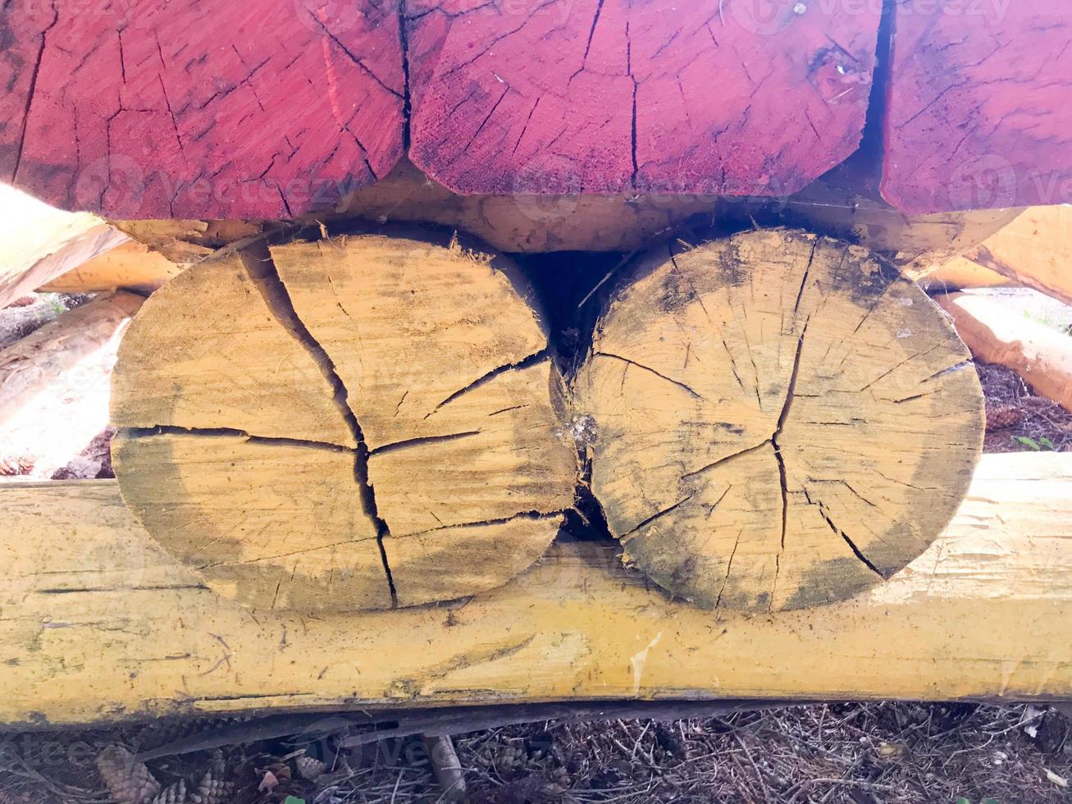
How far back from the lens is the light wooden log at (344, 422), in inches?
Roughly 17.5 inches.
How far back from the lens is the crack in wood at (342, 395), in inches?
Roughly 17.4 inches.
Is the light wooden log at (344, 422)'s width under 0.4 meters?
Yes.
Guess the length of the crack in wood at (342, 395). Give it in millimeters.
Roughly 193 millimeters.
